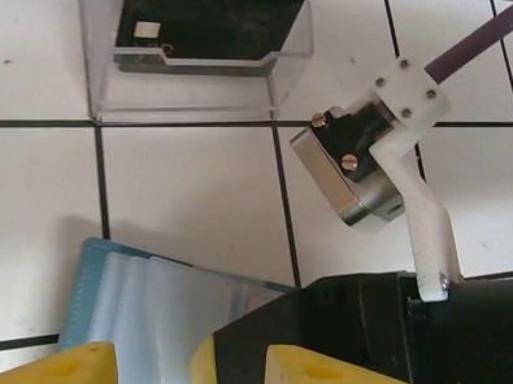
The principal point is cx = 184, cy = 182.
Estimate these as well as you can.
Describe the dark card's position with the gripper's fingertips as the reference point: three values x, y, z in inches, camera axes x right, y down, z forward.
(0.4, -4.4, 6.0)

